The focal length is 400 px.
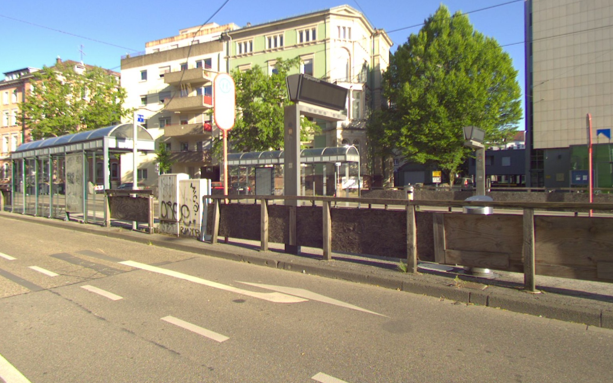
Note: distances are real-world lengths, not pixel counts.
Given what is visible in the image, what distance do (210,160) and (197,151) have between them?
7.32 feet

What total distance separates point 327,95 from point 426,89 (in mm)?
25090

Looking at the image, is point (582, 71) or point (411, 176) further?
point (411, 176)

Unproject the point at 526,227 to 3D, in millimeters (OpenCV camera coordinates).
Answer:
(2594, 405, 5035)

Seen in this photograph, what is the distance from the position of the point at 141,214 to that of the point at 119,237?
75 centimetres

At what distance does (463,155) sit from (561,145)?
24.8ft

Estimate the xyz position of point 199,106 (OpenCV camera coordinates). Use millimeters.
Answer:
(-10732, -8329, 39464)

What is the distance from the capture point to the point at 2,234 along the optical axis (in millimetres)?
10749

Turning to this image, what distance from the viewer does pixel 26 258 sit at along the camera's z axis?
7414mm

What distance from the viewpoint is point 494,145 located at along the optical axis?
3341 centimetres

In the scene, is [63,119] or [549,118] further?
[63,119]

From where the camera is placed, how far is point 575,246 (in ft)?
15.6

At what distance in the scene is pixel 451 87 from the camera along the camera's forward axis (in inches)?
1131

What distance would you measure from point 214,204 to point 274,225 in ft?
5.61

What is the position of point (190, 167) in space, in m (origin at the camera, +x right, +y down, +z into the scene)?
(-12.38, -2.49, 41.91)

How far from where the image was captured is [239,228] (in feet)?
26.2

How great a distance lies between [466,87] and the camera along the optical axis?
2840 centimetres

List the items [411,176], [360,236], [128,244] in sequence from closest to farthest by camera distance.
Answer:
[360,236] → [128,244] → [411,176]

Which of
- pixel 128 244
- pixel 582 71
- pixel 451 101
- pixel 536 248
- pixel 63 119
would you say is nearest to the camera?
pixel 536 248

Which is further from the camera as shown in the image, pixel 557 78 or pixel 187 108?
pixel 187 108

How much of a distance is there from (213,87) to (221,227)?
9.30 feet

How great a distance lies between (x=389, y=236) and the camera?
6080mm

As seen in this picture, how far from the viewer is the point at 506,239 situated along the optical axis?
5142 millimetres
